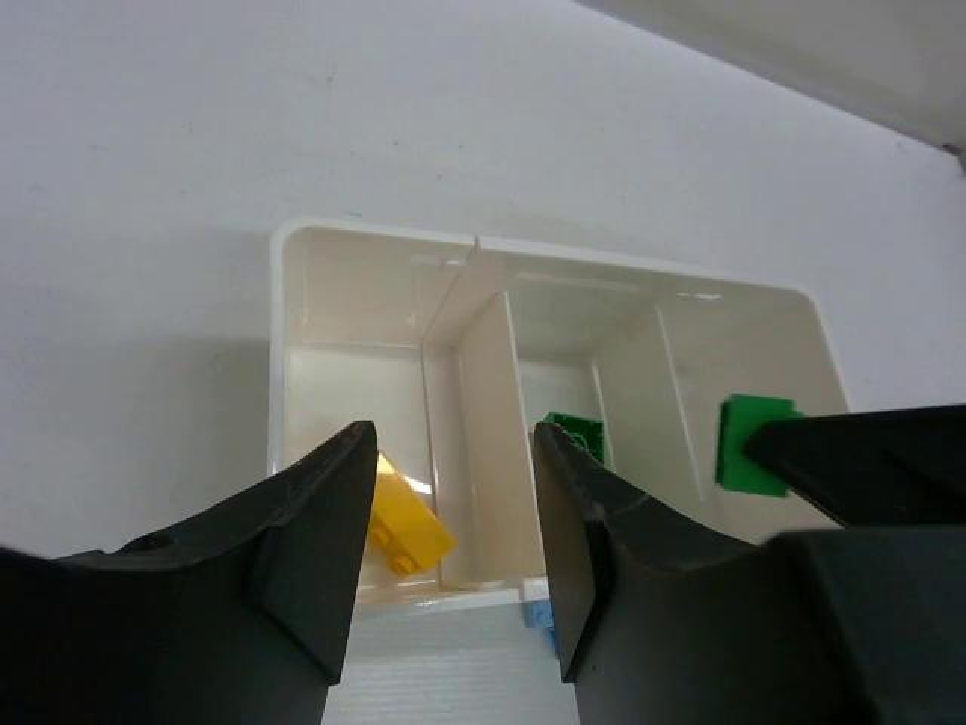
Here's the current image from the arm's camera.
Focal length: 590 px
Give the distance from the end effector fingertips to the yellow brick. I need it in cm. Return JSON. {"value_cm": 11.3}
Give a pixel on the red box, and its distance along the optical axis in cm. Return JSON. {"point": null, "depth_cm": null}
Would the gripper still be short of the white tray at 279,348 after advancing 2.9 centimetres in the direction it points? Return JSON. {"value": true}
